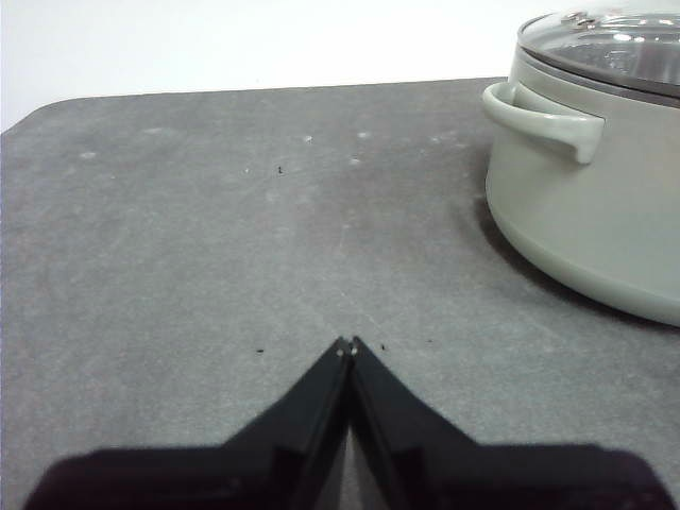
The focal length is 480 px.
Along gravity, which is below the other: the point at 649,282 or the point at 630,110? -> The point at 649,282.
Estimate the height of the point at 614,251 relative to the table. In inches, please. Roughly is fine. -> 2 inches.
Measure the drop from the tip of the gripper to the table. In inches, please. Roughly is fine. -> 4 inches.
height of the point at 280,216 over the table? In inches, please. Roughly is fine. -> 0 inches.
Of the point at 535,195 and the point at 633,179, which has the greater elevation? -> The point at 633,179.
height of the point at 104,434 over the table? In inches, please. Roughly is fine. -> 0 inches.
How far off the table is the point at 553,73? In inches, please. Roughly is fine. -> 5 inches.
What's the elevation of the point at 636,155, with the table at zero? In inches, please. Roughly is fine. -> 4 inches.
